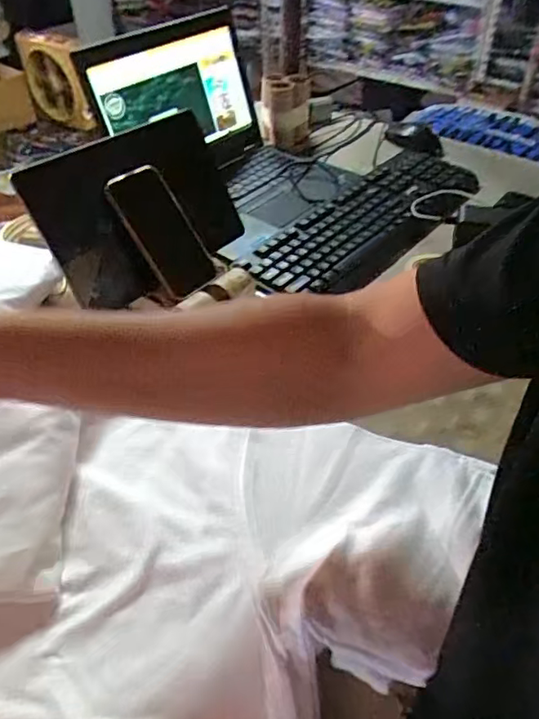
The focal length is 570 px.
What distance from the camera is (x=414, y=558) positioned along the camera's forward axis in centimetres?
39.7

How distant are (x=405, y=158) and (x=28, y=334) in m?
0.759

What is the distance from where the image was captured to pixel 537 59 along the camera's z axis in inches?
91.02

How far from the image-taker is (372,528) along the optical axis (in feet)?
1.384

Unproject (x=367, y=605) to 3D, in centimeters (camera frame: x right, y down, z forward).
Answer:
(6.2, 15.6, 35.9)

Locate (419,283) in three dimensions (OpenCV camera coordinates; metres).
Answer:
(0.089, -0.045, 0.335)

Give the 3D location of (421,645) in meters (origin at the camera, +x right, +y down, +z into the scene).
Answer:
(0.092, 0.172, 0.340)

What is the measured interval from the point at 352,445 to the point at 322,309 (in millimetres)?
170

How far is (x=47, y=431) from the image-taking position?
1.458 ft

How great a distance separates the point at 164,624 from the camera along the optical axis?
38.3 centimetres

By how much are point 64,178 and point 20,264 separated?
144 mm

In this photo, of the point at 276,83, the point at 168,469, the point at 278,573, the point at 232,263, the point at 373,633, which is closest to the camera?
the point at 373,633

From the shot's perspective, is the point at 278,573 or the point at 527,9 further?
the point at 527,9

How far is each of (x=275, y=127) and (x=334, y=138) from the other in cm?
11.7

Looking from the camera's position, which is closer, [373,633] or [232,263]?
[373,633]

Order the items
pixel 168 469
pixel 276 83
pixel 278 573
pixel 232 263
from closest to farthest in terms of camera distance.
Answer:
pixel 278 573 < pixel 168 469 < pixel 232 263 < pixel 276 83

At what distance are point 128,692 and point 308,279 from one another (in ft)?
1.536

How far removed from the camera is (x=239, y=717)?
339 millimetres

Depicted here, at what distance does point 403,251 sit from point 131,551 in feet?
1.693

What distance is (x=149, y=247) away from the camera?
0.627 meters

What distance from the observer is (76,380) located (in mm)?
327

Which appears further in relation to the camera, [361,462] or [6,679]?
[361,462]

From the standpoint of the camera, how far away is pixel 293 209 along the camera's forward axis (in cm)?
82.4
